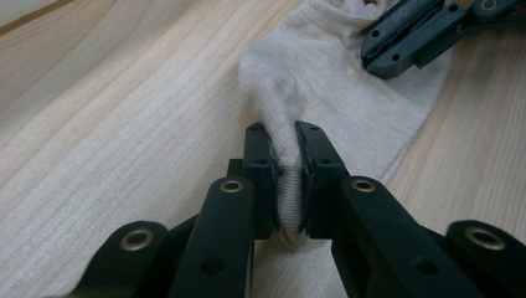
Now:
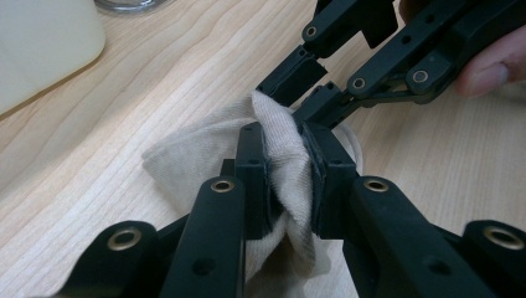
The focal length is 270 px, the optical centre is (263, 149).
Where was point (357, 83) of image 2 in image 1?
moved
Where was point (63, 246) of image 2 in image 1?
[177, 108]
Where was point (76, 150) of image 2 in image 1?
[173, 27]
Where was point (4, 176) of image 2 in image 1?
[109, 42]
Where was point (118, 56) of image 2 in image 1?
out of view
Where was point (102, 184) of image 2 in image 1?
[204, 60]
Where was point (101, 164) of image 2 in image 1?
[199, 42]
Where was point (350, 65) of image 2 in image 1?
out of view
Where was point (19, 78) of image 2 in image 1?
out of view
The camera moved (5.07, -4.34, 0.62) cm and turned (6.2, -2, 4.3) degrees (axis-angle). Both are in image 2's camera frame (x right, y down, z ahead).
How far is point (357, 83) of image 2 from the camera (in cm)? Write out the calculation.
Match in image 1: it moved, so can't triangulate
Depth by eye ≈ 11.6 cm
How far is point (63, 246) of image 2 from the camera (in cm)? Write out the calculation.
Match in image 1: (177, 108)
Lens distortion: small
Without the rotation = (177, 108) rotated by (-6.2, 2, -4.3) degrees = (186, 144)
Parallax in x = 186 − 63 = 123 px
Pixels from centre = 186 − 263 = -77 px
Depth = (focal length × move right − pixels from centre × move ahead) ÷ parallax = (270 × 5.07 − (-77) × 0.62) ÷ 123 = (1368.9 − (-47.74)) ÷ 123 = 1416.64 ÷ 123 = 11.5 cm
